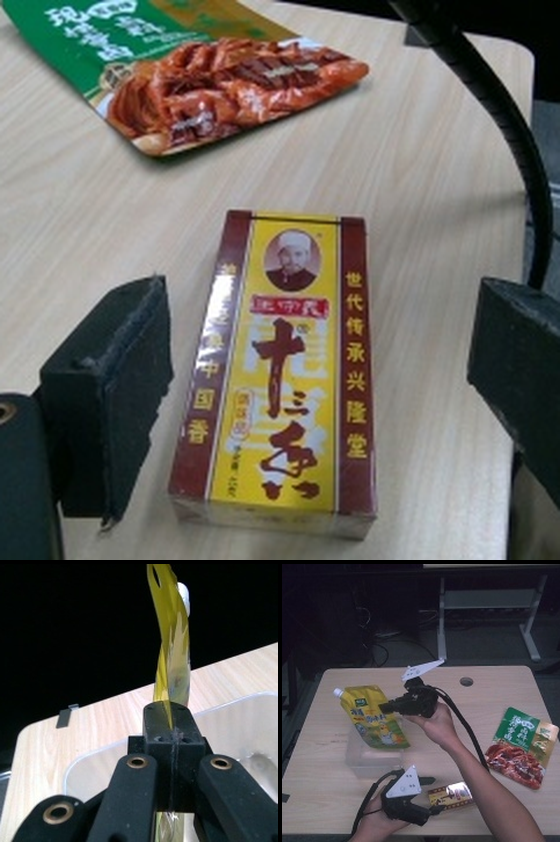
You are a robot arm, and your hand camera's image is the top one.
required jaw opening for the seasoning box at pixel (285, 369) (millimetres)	56
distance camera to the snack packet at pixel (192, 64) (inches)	12.6
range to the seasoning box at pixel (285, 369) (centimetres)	16.6
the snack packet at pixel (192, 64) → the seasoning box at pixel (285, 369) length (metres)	0.234
